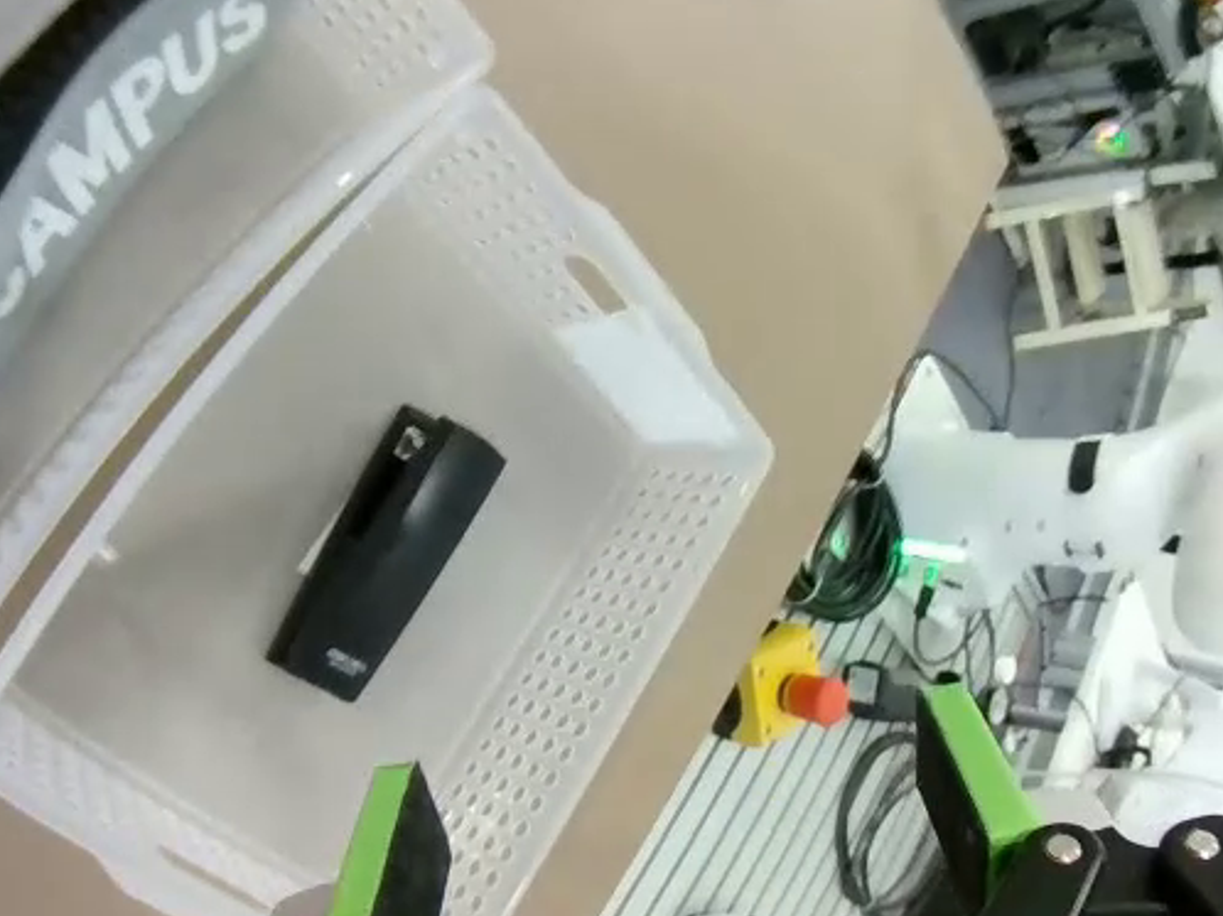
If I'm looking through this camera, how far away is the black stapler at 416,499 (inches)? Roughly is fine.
13 inches.
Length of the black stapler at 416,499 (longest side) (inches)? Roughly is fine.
4 inches.
